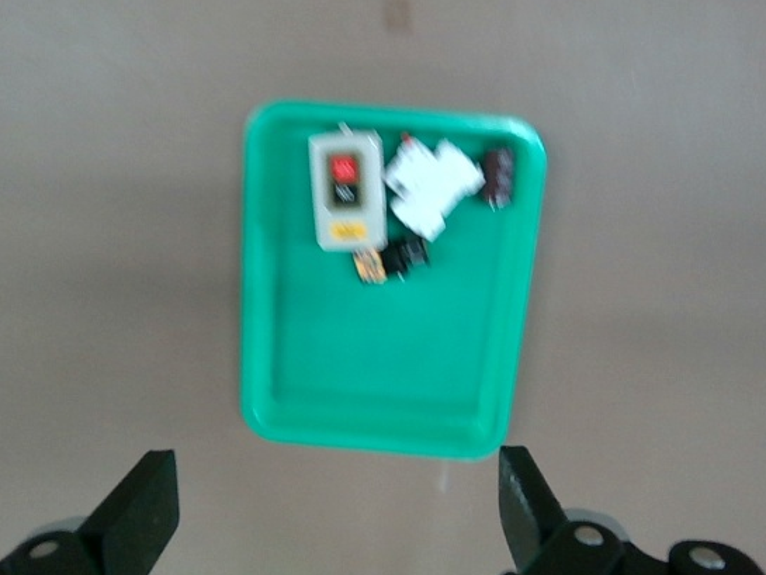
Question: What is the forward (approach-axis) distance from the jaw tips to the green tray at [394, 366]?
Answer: 38 cm along the approach axis.

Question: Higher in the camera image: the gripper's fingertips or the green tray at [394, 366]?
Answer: In the camera image, the green tray at [394, 366] appears higher than the gripper's fingertips.

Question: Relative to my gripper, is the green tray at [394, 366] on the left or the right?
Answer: My answer: right.

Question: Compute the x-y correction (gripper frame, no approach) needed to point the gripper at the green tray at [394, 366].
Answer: It's 3 cm to the right and 9 cm down.

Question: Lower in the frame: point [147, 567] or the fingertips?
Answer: In the frame, point [147, 567] appears lower than the fingertips.

